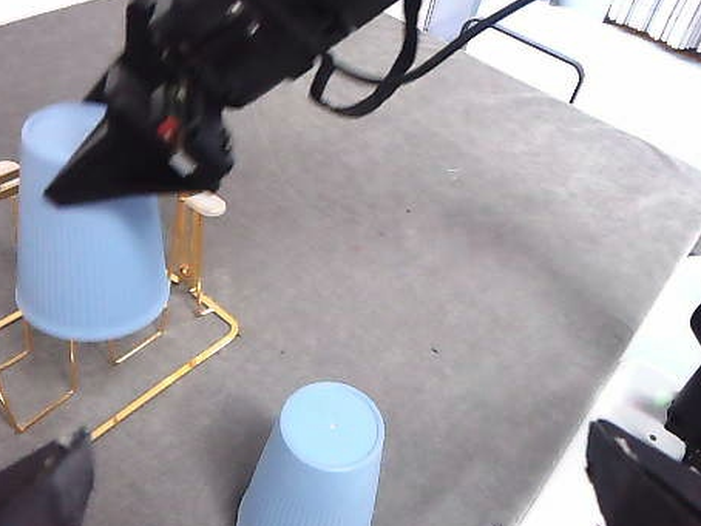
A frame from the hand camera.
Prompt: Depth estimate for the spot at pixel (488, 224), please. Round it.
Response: ~75 cm

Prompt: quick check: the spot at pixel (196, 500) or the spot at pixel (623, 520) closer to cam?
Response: the spot at pixel (623, 520)

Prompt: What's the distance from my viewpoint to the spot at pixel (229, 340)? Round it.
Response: ~56 cm

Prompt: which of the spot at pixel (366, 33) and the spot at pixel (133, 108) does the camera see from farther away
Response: the spot at pixel (366, 33)

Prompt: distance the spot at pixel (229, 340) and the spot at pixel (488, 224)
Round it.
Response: ~32 cm

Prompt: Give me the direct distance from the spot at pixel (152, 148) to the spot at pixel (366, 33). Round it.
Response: ~75 cm

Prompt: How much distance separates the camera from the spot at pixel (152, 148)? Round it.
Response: ~33 cm

